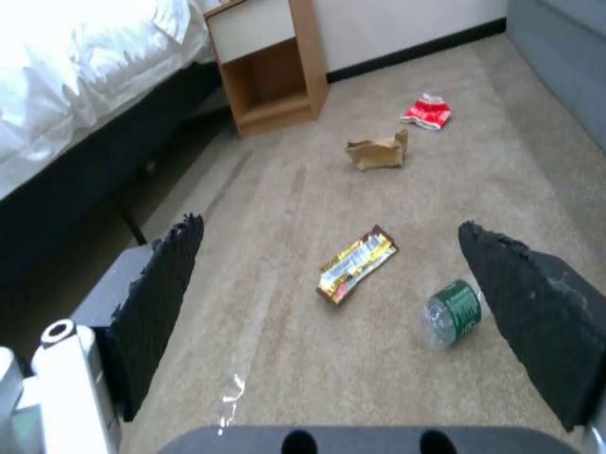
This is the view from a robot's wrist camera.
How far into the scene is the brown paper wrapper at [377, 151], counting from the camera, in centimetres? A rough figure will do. Roughly 91cm.
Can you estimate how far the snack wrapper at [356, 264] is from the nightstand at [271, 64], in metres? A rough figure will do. Roughly 1.23m.
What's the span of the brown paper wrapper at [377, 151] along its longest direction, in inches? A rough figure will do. Roughly 7in.
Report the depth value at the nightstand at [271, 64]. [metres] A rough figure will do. Roughly 1.63m.
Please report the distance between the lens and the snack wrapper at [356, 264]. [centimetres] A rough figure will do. Roughly 67cm.
